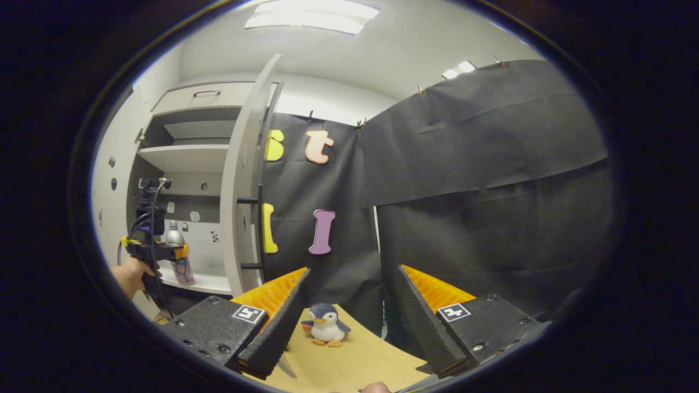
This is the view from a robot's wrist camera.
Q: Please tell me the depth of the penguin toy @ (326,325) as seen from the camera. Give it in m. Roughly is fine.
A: Approx. 0.45 meters.
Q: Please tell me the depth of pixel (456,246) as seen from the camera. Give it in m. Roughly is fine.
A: Approx. 0.61 meters.
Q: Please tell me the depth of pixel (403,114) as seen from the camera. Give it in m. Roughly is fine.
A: Approx. 0.84 meters.
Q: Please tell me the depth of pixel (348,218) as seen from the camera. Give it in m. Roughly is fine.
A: Approx. 1.04 meters.
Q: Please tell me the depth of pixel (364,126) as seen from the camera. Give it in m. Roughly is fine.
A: Approx. 1.15 meters.
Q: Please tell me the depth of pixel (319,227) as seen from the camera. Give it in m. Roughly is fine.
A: Approx. 0.94 meters.
